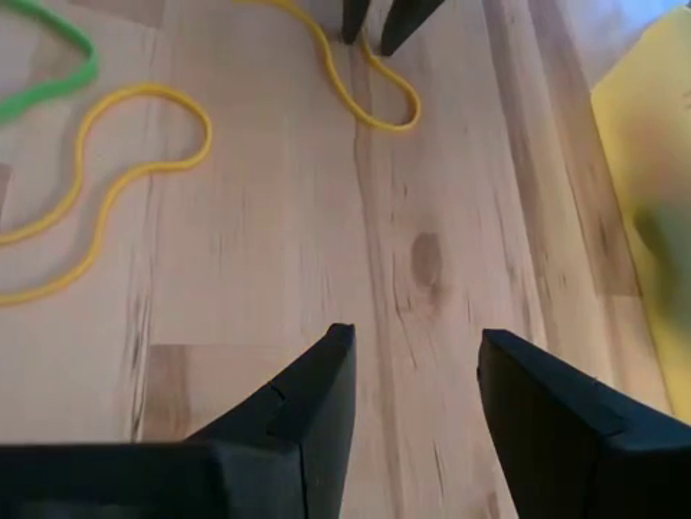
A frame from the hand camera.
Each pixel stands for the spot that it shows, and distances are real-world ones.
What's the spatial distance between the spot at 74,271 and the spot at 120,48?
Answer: 9.0 cm
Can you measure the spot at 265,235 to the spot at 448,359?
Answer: 9.1 cm
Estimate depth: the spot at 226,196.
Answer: 17.9 cm
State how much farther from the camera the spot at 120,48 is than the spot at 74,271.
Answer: 3.3 cm
